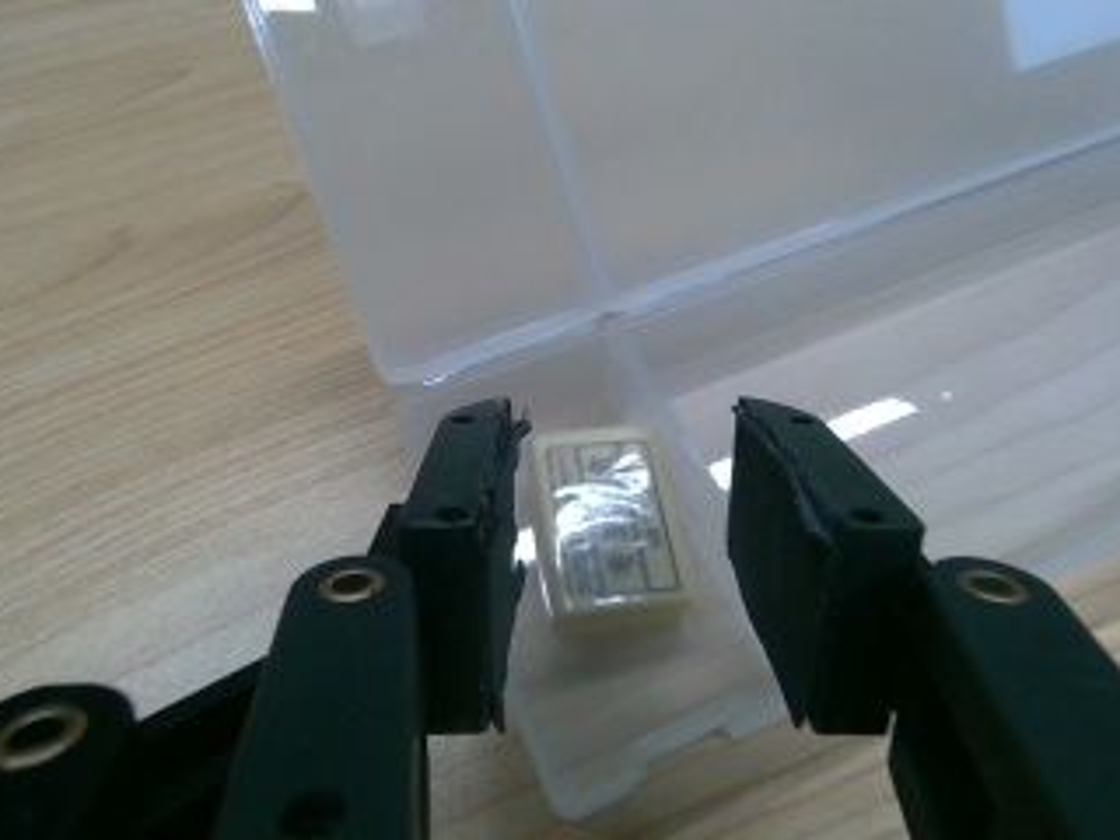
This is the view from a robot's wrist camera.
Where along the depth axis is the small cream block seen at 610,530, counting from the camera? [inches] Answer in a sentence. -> In camera coordinates, the small cream block seen at 610,530 has a depth of 4.8 in.
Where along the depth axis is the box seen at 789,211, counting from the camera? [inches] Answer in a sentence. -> In camera coordinates, the box seen at 789,211 has a depth of 5.9 in.
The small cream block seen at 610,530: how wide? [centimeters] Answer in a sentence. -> Side to side, the width of the small cream block seen at 610,530 is about 2.0 cm.
